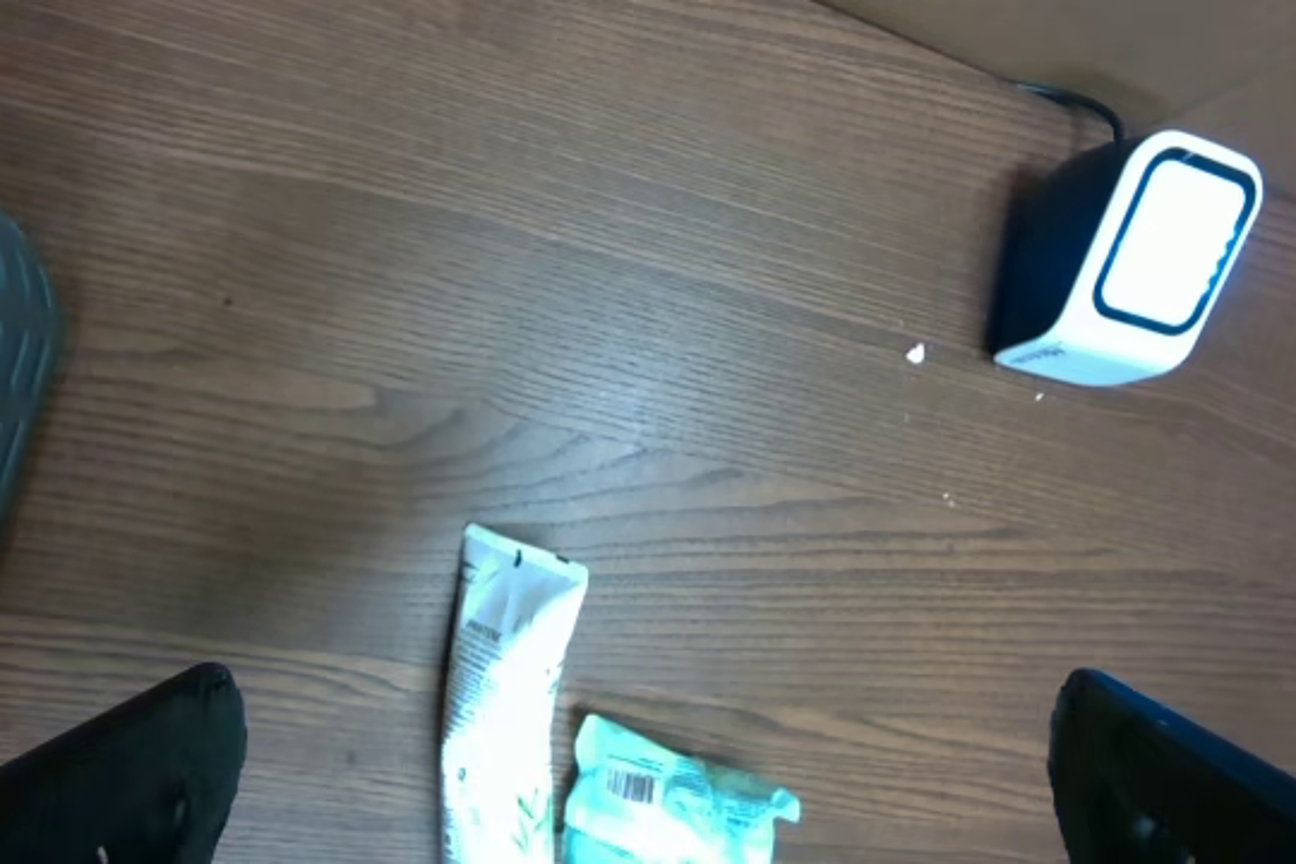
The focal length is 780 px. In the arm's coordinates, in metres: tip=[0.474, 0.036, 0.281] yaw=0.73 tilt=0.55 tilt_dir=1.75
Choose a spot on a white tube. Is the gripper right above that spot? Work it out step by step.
White tube: at (524, 586)
Spot straight below the gripper: (452, 507)
Offset right in the picture ≈ 0.028 m
Offset up in the picture ≈ -0.030 m
Picture right, in the arm's axes = (cos(yaw), sin(yaw)) = (cos(0.73), sin(0.73)) = (0.745, 0.667)
Picture up, in the arm's axes = (-sin(yaw), cos(yaw)) = (-0.667, 0.745)
Move = offset right × picture right + offset up × picture up = 0.028 × (0.745, 0.667) + (-0.030) × (-0.667, 0.745) = (0.041, -0.004) m
Target = tip + move = (0.474, 0.036) + (0.041, -0.004) = (0.515, 0.032) m
Length of the move = √(0.041² + (-0.004)²) = 0.041 m
Lined up (within 0.02 m)? 0.041 ≥ 0.02, so no
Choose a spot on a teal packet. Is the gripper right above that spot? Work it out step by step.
Teal packet: at (663, 807)
Spot straight below the gripper: (452, 507)
Offset right in the picture ≈ 0.093 m
Offset up in the picture ≈ -0.137 m
Picture right, in the arm's axes = (cos(yaw), sin(yaw)) = (cos(0.73), sin(0.73)) = (0.745, 0.667)
Picture up, in the arm's axes = (-sin(yaw), cos(yaw)) = (-0.667, 0.745)
Move = offset right × picture right + offset up × picture up = 0.093 × (0.745, 0.667) + (-0.137) × (-0.667, 0.745) = (0.161, -0.040) m
Target = tip + move = (0.474, 0.036) + (0.161, -0.040) = (0.635, -0.004) m
Length of the move = √(0.161² + (-0.040)²) = 0.166 m
Lined up (within 0.02 m)? 0.166 ≥ 0.02, so no
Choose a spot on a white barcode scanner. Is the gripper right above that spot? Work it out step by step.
White barcode scanner: at (1126, 236)
Spot straight below the gripper: (452, 507)
Offset right in the picture ≈ 0.318 m
Offset up in the picture ≈ 0.135 m
Picture right, in the arm's axes = (cos(yaw), sin(yaw)) = (cos(0.73), sin(0.73)) = (0.745, 0.667)
Picture up, in the arm's axes = (-sin(yaw), cos(yaw)) = (-0.667, 0.745)
Move = offset right × picture right + offset up × picture up = 0.318 × (0.745, 0.667) + 0.135 × (-0.667, 0.745) = (0.147, 0.313) m
Target = tip + move = (0.474, 0.036) + (0.147, 0.313) = (0.621, 0.349) m
Length of the move = √(0.147² + 0.313²) = 0.346 m
Lined up (within 0.02 m)? 0.346 ≥ 0.02, so no
